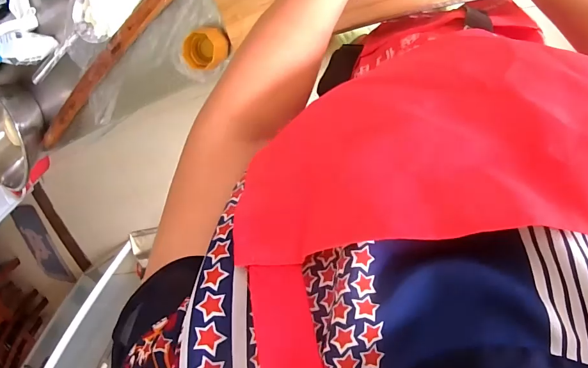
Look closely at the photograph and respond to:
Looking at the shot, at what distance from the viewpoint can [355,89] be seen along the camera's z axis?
22.4cm

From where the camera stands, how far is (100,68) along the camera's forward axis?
22.53 inches

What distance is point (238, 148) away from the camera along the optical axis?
278mm

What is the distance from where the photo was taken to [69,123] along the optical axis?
0.674 metres

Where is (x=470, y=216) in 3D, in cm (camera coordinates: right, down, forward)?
(6.8, 1.3, 14.2)

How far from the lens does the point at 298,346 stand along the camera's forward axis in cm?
14.1

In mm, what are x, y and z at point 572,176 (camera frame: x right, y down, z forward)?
(117, -3, 137)

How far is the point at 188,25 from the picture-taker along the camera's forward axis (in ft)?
1.717

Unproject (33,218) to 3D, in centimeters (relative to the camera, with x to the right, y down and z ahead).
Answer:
(-197.7, 25.8, 246.1)

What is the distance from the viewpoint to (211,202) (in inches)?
9.65

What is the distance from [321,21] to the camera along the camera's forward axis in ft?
1.043

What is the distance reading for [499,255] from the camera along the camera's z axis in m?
0.138
